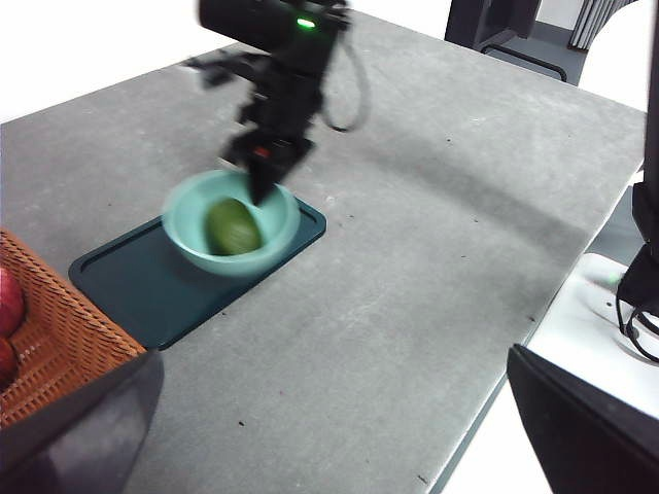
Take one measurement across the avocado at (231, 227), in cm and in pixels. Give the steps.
Real size ≈ 5.6 cm
Edges: (206, 237), (253, 219)
Size in the image = √((253 − 206)² + (237 − 219)²) = 50 px
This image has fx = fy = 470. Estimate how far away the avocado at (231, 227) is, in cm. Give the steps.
Depth = focal length × real size / size in the image = 470 × 5.6 / 50 = 52.6 cm
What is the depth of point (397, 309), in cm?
51.2
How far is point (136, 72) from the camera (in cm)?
87.2
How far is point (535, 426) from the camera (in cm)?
10.7
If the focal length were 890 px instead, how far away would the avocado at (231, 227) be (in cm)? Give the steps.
Depth = focal length × real size / size in the image = 890 × 5.6 / 50 = 99.7 cm
